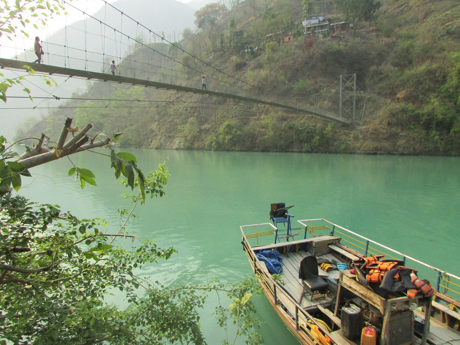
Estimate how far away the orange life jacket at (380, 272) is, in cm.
254.3
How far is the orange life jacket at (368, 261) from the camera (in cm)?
294.3
